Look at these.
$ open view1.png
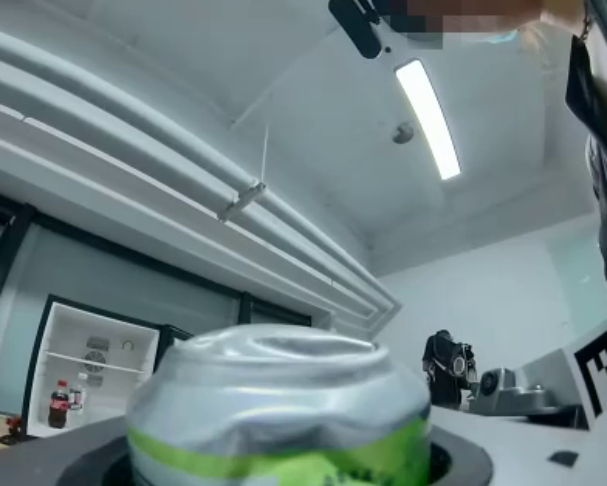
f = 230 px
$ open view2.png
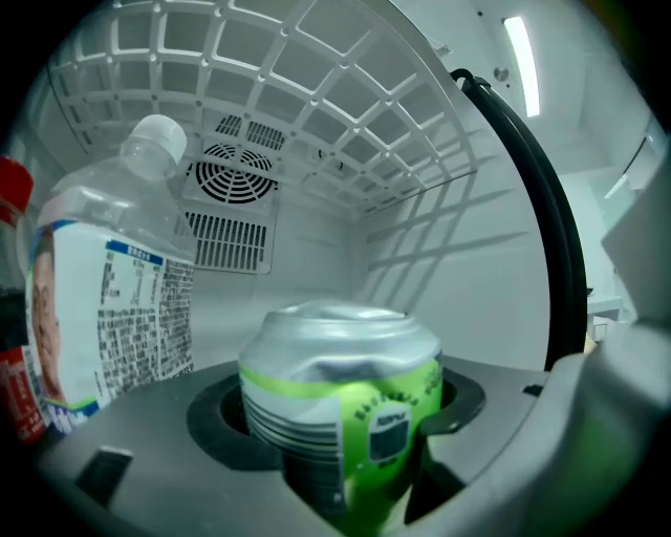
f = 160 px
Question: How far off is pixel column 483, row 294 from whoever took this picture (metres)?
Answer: 0.10 metres

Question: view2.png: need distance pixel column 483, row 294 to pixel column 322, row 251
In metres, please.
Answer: 0.17 metres

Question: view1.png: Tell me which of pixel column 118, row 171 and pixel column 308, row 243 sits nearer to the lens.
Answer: pixel column 118, row 171

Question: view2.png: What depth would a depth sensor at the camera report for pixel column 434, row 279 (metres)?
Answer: 0.14 metres

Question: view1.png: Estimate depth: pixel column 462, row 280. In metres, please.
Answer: 2.53 metres

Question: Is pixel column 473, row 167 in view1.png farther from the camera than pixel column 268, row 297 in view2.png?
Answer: yes

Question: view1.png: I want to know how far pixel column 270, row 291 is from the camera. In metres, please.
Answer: 1.91 metres

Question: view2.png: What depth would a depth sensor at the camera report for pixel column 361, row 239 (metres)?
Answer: 0.22 metres

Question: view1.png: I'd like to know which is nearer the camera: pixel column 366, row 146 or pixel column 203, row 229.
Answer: pixel column 203, row 229

